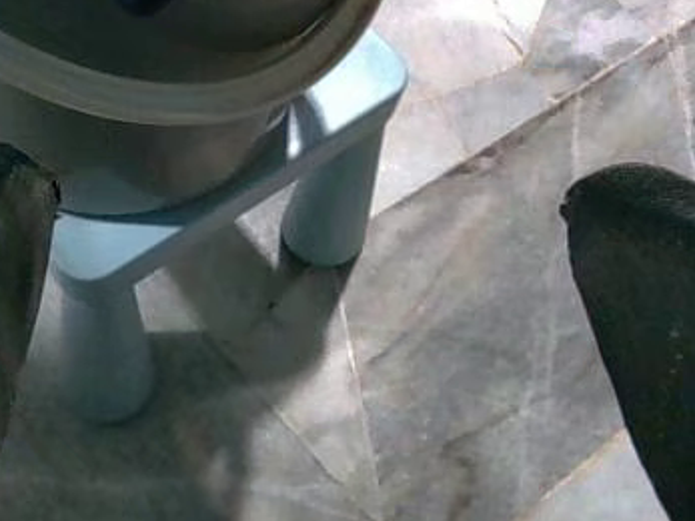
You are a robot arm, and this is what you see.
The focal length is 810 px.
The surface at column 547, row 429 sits 79.3 cm from the camera.
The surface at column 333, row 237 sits 75.3 cm from the camera.
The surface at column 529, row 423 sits 79.1 cm from the camera.
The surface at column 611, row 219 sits 9.6 cm from the camera.
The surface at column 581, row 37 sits 99.4 cm from the camera.
